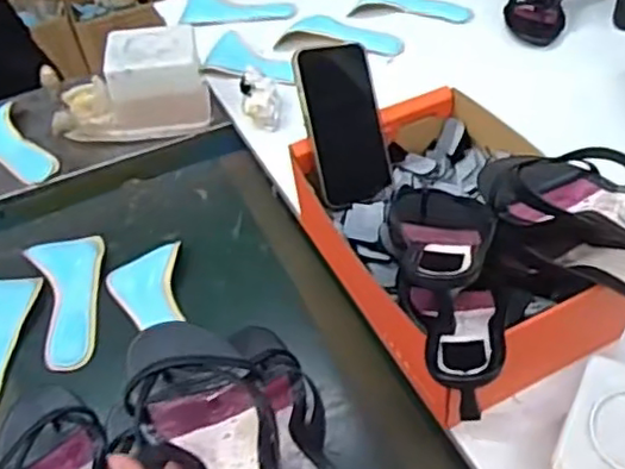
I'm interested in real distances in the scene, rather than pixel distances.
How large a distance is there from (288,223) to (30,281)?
11.41 inches

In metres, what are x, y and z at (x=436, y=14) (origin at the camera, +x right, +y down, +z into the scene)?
(0.182, -0.323, 1.057)

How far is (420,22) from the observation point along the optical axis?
1.054 metres

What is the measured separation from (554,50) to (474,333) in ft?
2.013

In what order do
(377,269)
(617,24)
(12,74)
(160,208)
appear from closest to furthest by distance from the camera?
(377,269)
(160,208)
(617,24)
(12,74)

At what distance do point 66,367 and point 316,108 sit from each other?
35.6cm

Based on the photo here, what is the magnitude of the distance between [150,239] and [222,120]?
210 millimetres

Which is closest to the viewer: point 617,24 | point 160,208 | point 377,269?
point 377,269

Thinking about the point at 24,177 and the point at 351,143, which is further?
the point at 24,177

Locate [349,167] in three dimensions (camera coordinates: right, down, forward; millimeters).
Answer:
(37, -67, 725)

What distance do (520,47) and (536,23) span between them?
1.73 inches

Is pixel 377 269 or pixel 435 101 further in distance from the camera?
pixel 435 101

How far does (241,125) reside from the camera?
93.8 cm

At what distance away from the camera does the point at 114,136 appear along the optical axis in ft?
3.087

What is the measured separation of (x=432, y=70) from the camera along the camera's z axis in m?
0.997

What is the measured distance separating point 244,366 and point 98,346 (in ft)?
0.894

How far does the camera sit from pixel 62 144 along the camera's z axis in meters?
0.937

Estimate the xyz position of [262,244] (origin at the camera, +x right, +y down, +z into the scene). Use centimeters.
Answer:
(-5.7, 1.2, 83.6)

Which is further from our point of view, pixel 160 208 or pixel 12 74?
pixel 12 74

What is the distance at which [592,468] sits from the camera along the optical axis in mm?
468

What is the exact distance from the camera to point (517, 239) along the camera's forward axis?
0.628 metres

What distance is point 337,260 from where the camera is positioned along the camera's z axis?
2.464 ft

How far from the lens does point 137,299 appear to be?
2.533ft
